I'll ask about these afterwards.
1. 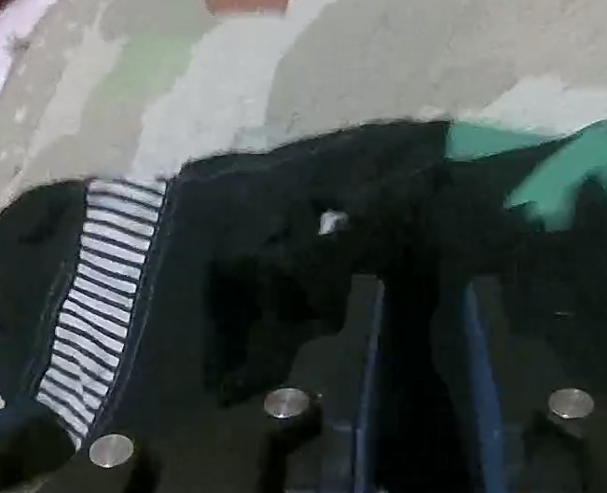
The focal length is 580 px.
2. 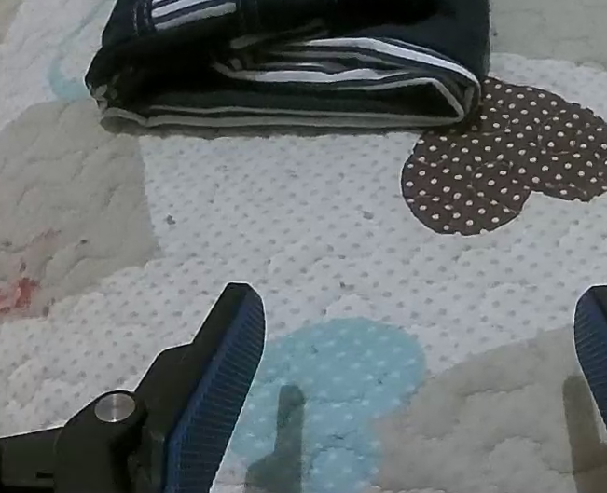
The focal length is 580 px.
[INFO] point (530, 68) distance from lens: 200 mm
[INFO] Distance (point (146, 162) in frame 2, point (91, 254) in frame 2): 43 mm
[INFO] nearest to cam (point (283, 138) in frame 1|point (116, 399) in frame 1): Point (116, 399) in frame 1
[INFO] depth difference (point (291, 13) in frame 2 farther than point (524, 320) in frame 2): 35 mm
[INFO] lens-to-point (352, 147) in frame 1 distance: 207 mm
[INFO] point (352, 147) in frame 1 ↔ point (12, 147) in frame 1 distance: 316 mm
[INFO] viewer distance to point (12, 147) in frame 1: 402 mm
